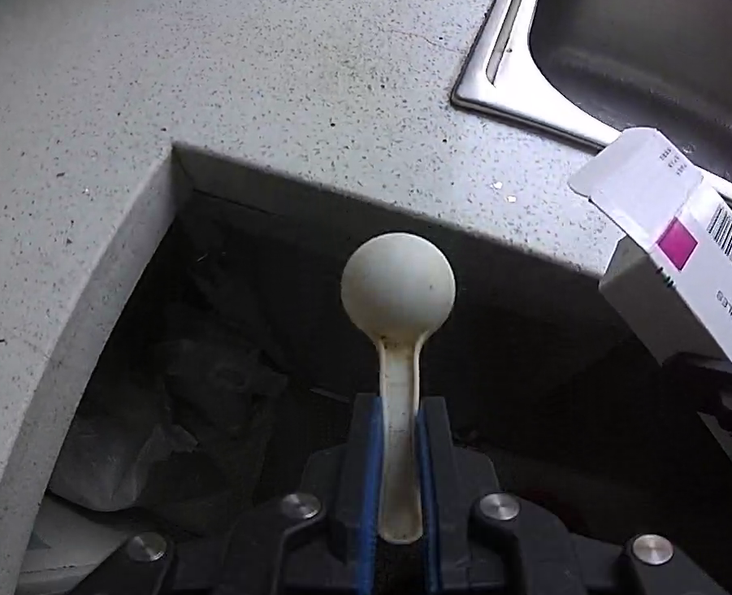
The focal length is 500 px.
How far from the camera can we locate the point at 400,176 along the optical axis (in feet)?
0.92

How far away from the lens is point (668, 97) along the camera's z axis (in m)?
0.55

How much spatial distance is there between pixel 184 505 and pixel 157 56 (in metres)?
0.69

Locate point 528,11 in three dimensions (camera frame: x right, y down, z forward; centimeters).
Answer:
(13.4, -24.0, 35.1)

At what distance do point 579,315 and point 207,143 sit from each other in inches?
10.28

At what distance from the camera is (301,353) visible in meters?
0.77

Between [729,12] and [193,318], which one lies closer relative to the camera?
[729,12]

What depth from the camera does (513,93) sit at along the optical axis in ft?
1.00

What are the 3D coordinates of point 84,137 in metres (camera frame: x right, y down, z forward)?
(-0.205, -0.112, 0.303)

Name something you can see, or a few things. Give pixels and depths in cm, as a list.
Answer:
- speckled bench (268,59): 32.3 cm
- crumpled grey bag (162,425): 62.9 cm
- white plastic spoon (400,295): 13.0 cm

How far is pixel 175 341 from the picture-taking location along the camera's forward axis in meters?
0.69

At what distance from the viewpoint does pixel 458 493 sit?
87mm

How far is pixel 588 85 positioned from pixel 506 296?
43.4 cm

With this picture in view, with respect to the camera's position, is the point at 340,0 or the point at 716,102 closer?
the point at 340,0

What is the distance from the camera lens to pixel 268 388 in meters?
0.87

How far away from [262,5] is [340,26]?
0.250 ft

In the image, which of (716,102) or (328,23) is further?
(716,102)

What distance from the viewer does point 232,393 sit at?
78.6 cm
